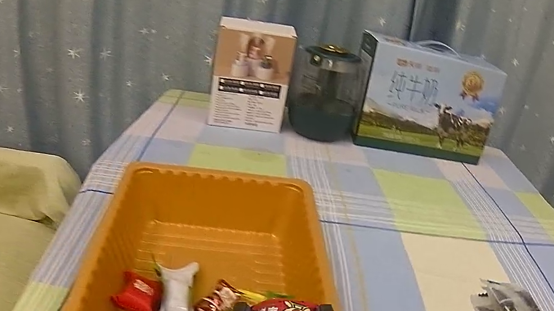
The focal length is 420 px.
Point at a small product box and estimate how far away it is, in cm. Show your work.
Position in the image: (254, 54)
Opposite edges: (212, 70), (289, 81)
Span in pixels = sqrt((289 - 212)**2 + (81 - 70)**2) = 78 px
Real span ~ 13.6 cm
Depth = focal length * real span / span in pixels = 420 * 13.6 / 78 = 73.2 cm
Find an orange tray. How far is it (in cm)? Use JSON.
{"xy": [250, 231], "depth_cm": 50.6}
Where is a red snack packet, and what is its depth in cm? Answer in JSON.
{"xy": [141, 295], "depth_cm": 35.3}
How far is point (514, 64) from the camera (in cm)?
88.1
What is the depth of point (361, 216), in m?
0.582
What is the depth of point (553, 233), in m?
0.631
